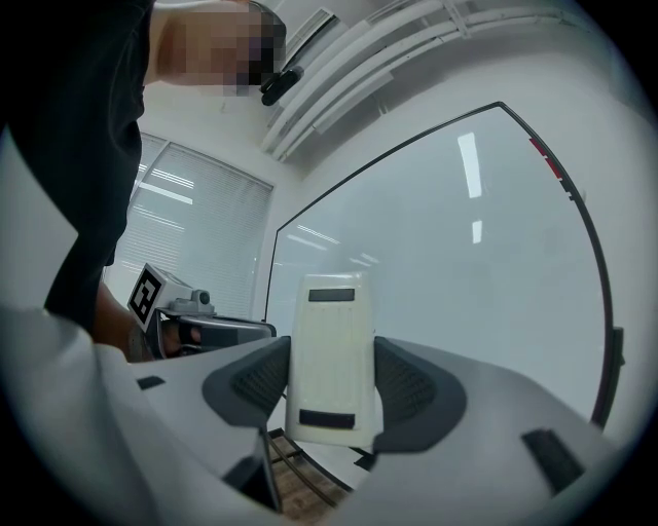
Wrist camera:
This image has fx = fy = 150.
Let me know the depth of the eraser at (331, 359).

8 centimeters

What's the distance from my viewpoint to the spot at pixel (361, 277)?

10 centimeters

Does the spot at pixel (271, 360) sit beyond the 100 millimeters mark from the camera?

No

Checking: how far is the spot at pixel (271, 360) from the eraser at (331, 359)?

3 centimeters

